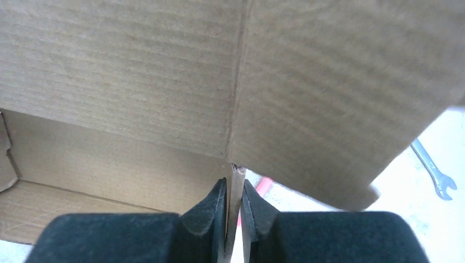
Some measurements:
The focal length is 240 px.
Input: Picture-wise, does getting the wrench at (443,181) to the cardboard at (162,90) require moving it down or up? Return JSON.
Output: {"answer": "up"}
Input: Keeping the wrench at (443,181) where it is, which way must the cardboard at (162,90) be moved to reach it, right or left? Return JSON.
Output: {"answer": "right"}
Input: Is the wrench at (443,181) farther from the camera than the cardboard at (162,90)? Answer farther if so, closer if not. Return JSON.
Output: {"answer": "farther"}
